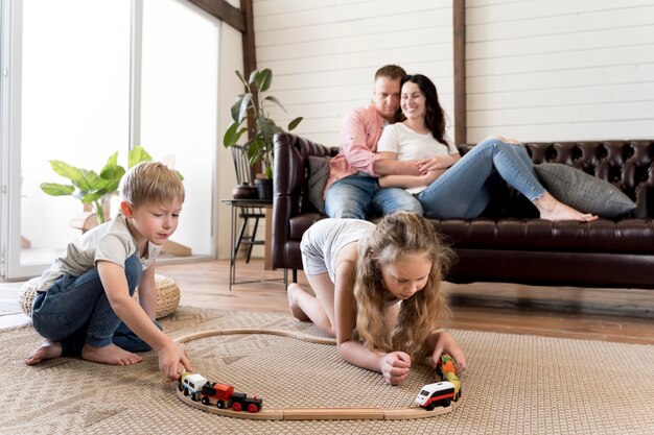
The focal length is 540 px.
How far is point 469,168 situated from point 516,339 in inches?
34.7

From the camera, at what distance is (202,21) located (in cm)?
461

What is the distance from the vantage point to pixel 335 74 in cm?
455

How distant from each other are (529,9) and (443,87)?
79cm

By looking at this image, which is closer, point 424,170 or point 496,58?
point 424,170

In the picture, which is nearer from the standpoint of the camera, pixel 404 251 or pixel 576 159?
pixel 404 251

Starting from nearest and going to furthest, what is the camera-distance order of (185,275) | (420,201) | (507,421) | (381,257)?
(507,421)
(381,257)
(420,201)
(185,275)

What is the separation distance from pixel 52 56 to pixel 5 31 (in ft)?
1.43

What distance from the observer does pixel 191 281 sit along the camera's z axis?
10.3ft

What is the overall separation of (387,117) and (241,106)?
137cm

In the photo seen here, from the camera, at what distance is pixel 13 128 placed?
9.68 ft

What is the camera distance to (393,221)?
1.19 meters

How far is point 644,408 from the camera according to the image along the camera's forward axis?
1.08 meters

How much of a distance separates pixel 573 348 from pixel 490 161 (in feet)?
3.28

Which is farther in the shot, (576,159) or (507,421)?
(576,159)

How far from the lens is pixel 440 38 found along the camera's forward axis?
4145 mm

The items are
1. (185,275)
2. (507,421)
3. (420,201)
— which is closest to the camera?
(507,421)

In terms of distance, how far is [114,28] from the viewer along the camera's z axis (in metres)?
3.85

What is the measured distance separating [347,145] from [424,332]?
1447 millimetres

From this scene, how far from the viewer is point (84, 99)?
12.0 ft

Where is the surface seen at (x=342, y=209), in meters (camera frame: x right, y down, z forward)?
(0.06, -0.04, 2.27)

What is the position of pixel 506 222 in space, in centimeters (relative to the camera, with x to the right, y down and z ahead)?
(75, 2, 225)

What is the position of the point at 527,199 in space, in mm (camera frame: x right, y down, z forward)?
(1007, -89, 2717)
